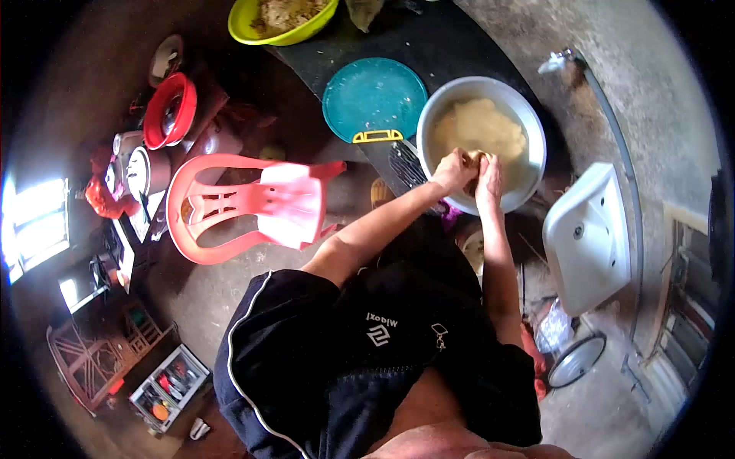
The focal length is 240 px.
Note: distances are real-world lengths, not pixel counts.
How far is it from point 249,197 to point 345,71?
711 mm

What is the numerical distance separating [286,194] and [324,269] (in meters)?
0.788

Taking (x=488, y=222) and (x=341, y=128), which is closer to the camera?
(x=488, y=222)

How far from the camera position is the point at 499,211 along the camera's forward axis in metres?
0.432

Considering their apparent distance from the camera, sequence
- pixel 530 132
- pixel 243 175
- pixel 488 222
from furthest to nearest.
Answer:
pixel 243 175 > pixel 530 132 > pixel 488 222

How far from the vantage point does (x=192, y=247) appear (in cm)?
73.5

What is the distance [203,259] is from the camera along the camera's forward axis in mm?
778

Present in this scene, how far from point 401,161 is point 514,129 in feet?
1.181

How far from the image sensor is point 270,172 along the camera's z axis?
980mm

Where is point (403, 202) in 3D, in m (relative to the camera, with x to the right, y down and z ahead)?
(0.064, -0.046, 0.415)

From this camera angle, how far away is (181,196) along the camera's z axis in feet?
2.237

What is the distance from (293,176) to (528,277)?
170.3 cm

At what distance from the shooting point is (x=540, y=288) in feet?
4.372

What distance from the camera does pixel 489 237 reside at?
1.369 feet

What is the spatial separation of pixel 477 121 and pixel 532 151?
183 millimetres

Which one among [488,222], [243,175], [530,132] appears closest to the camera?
[488,222]

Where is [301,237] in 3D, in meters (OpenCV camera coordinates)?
(-0.298, 0.042, 1.032)

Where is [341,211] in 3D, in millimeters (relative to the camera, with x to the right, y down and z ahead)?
(-163, -102, 1471)

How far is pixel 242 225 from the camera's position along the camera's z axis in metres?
1.574

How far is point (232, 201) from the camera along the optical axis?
0.927m

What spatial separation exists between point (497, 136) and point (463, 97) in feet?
0.488

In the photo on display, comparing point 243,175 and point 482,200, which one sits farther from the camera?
point 243,175

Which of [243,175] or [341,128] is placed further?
[243,175]
